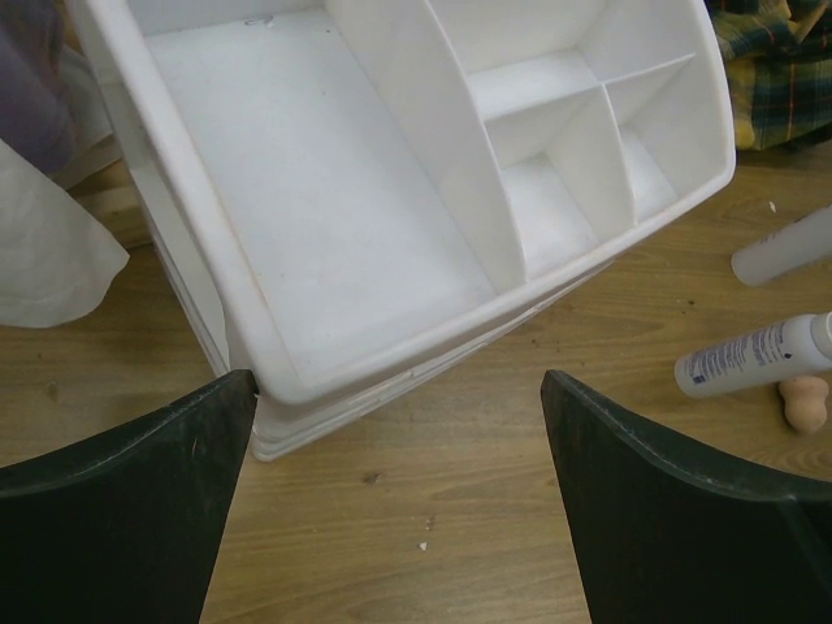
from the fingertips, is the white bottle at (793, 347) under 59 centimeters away yes
